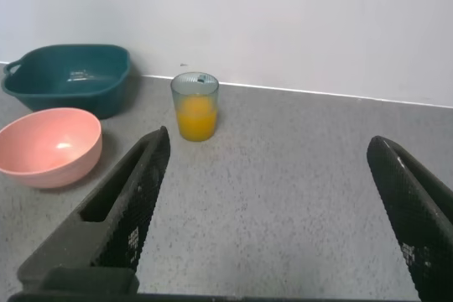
In this picture, how far from the camera is the cup (centimeters)? That's 46.7 centimetres.
Before the grasp: does the cup fit within a 4 centimetres grip aperture? Reply YES or NO. NO.
What would a ruler say the cup is, lengthwise (centimeters)? I'd put the cup at 13.1 centimetres.
